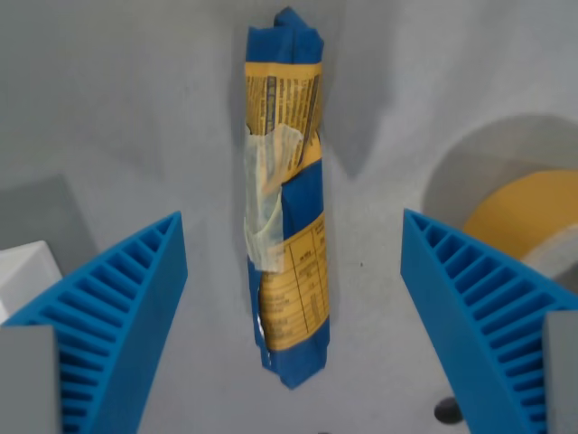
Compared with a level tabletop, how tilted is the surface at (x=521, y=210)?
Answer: 90°
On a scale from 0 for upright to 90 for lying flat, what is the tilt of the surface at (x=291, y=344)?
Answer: 67°
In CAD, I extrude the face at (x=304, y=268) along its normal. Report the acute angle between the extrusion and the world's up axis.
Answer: 47°
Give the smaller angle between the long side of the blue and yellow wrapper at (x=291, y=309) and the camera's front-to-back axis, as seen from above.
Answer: 3°
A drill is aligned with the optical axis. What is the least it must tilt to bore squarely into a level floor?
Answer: 22°
